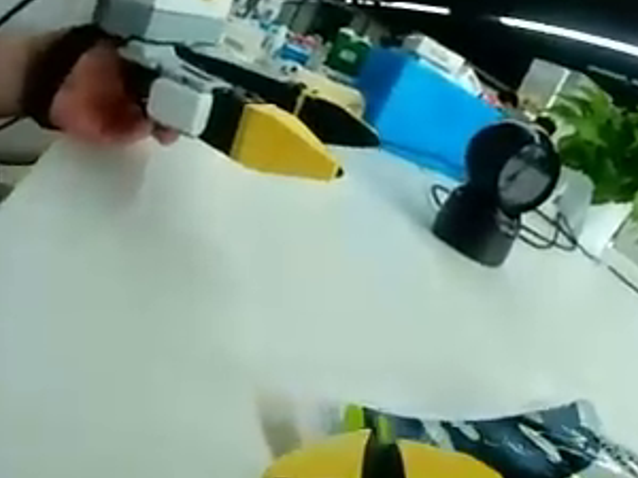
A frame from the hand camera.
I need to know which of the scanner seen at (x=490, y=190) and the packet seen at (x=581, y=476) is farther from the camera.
The scanner

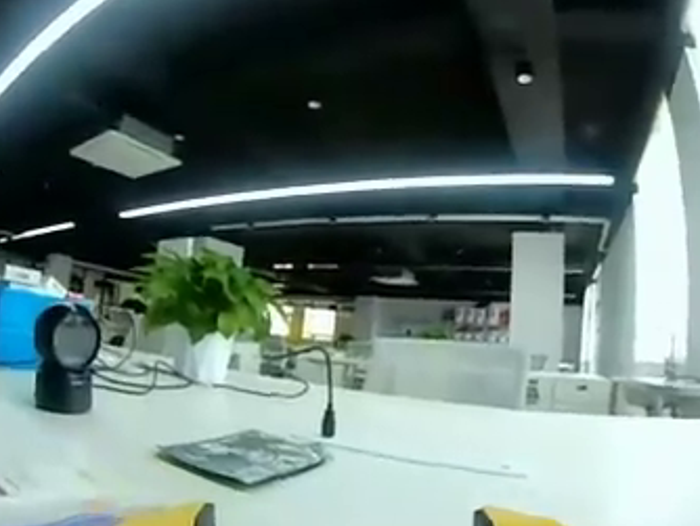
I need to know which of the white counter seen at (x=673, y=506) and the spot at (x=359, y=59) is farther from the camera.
The spot at (x=359, y=59)

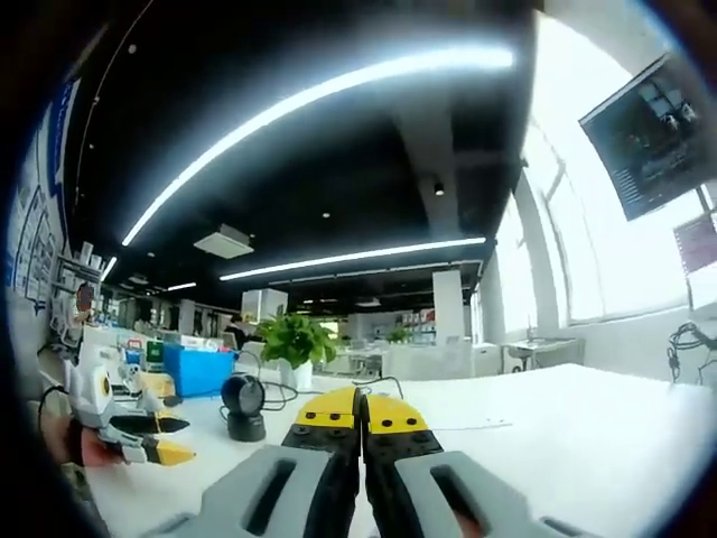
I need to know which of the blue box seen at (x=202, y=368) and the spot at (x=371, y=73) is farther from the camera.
The spot at (x=371, y=73)

